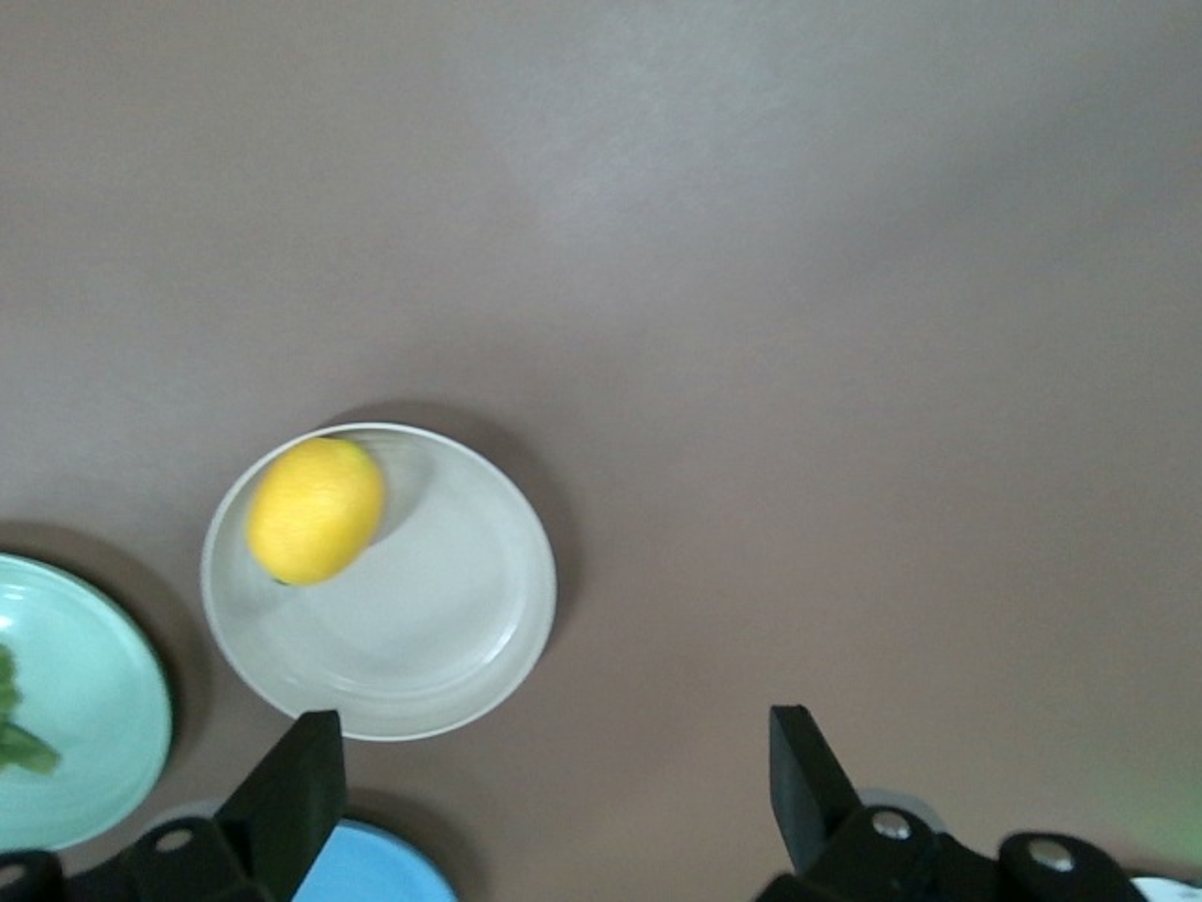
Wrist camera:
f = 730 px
[request] Locate the lemon in 3D relative to the camera. Output x, y, z in cm, where the axes are x right, y down, z forward.
[reply] (-14.7, 3.0, 36.8)
